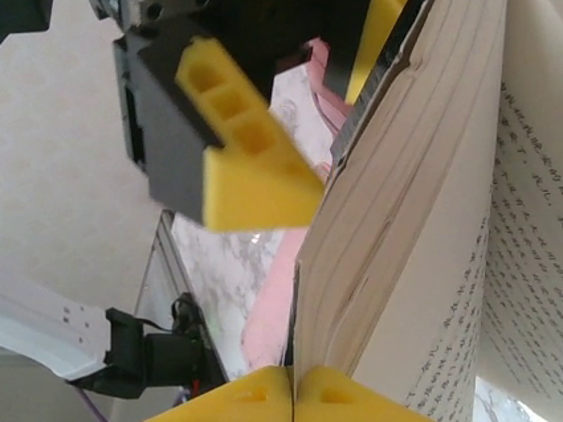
What's the 3D distance the point at (514,87) to the point at (70,330)? Give it in millimeters. A rough figure will do.
501 millimetres.

how far between the point at (504,140) and the point at (175,293)
Give it in millimeters. A rough figure will do.
706 millimetres.

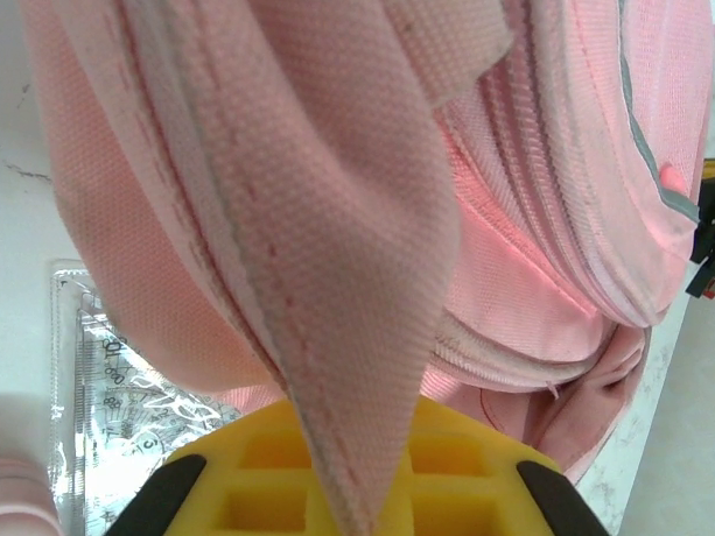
What's the 3D distance the point at (385,396) to the point at (47,395)? Give it in millimeters. A rough figure will do.
123 millimetres.

how far between the point at (55,479) and the point at (710,379)
Give it in millimeters. A rough figure will do.
727 millimetres.

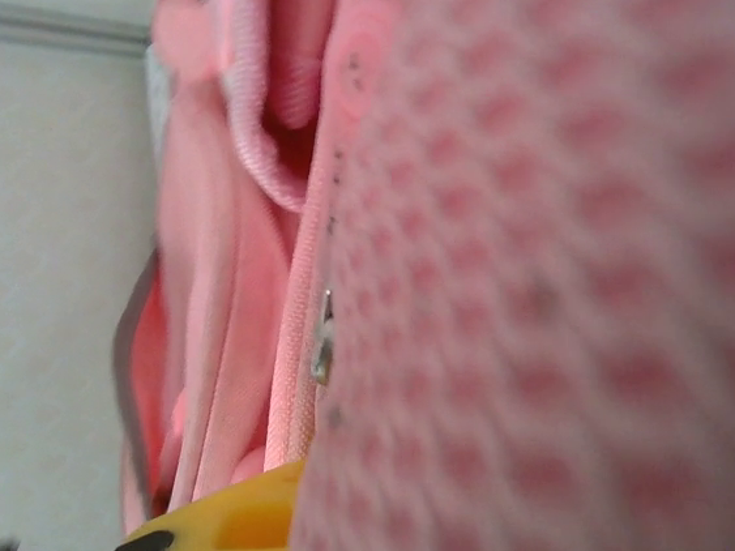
What's the 3D distance the point at (144,33) to the point at (88,80)? Give it in millimeters. A rough figure will do.
93 millimetres.

how far between the point at (133,250) and the point at (103,5)
Give it in millimeters. A rough figure will do.
296 millimetres.

